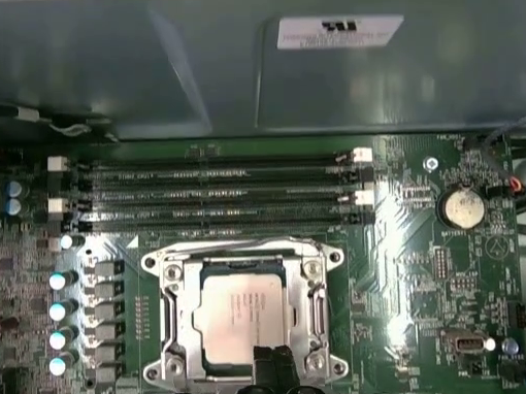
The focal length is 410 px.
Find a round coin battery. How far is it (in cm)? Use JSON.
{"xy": [462, 207], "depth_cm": 20.5}
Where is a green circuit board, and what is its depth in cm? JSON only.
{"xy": [406, 288], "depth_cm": 20.8}
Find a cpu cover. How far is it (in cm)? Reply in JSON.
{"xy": [313, 309], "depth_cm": 20.1}
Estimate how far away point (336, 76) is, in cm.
13.5
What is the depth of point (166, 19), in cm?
9.5
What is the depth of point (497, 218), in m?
0.211
